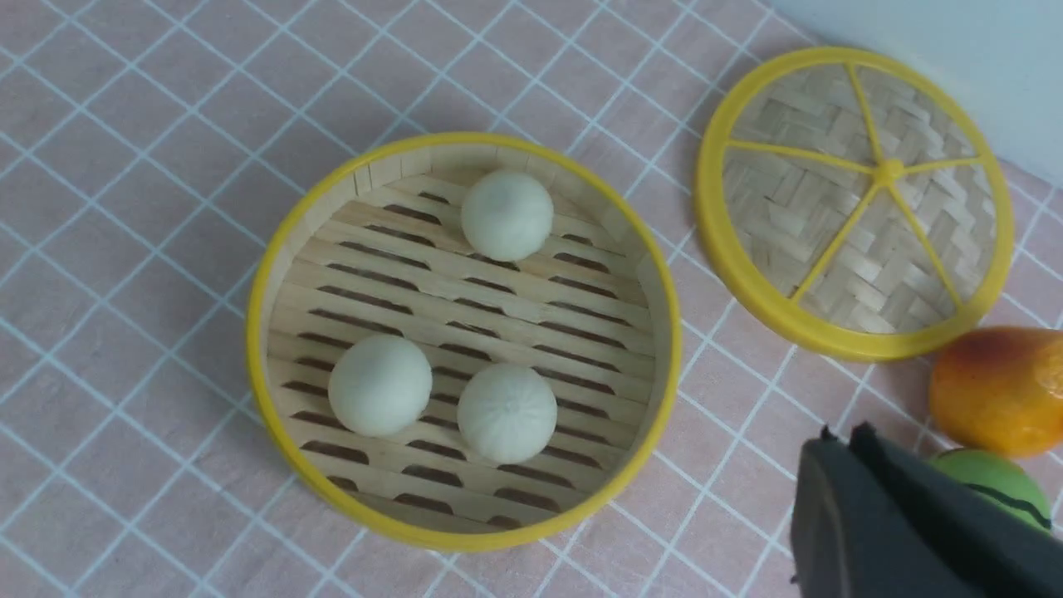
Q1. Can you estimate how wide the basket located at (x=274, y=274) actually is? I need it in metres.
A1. 0.217 metres

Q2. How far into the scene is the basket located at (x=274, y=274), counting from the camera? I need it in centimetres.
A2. 38.3 centimetres

